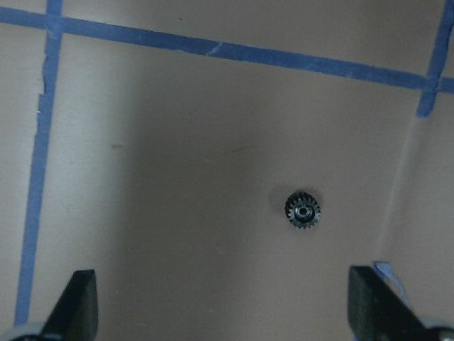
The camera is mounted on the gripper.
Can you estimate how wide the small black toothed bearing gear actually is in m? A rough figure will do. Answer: approximately 0.02 m
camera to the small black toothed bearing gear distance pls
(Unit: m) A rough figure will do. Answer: approximately 0.27 m
